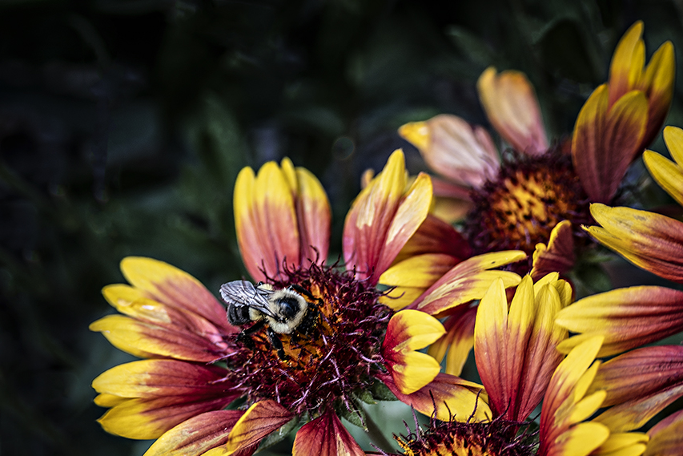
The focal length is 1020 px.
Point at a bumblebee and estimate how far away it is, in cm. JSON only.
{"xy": [268, 309], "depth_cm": 16.5}
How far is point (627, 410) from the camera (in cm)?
14.1
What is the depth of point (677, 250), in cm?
14.9
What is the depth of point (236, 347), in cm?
17.6
